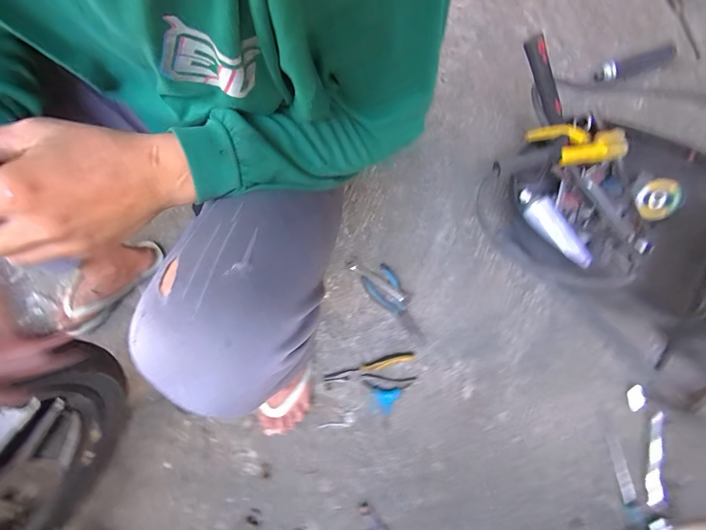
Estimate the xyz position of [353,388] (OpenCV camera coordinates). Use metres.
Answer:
(0.001, 0.252, 0.666)

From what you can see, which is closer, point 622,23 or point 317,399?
point 317,399

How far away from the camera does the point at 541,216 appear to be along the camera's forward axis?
2.142ft

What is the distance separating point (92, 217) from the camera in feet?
0.732

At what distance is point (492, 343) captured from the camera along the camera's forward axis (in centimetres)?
68.5

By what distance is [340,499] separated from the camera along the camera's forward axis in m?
0.627

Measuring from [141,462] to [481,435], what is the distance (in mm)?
684

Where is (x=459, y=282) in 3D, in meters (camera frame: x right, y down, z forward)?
(0.235, 0.040, 0.723)

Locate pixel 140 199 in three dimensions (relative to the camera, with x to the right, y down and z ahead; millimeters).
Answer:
(-155, -48, 241)

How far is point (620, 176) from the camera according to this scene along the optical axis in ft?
2.291

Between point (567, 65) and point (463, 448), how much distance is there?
0.975 m

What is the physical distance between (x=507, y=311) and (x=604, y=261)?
25.1 centimetres

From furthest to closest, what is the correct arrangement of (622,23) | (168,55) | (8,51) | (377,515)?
(622,23)
(377,515)
(8,51)
(168,55)

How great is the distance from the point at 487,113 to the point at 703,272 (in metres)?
0.554

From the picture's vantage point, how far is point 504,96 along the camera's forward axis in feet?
2.779

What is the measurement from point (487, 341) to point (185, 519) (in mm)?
678

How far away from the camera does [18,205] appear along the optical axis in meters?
0.196

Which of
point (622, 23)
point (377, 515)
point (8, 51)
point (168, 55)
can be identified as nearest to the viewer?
point (168, 55)

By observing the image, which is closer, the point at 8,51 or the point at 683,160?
the point at 8,51

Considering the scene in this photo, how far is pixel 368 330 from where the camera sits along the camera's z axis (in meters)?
0.708

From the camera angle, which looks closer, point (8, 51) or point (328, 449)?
point (8, 51)

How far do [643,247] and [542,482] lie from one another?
523 millimetres

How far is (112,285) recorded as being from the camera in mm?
668
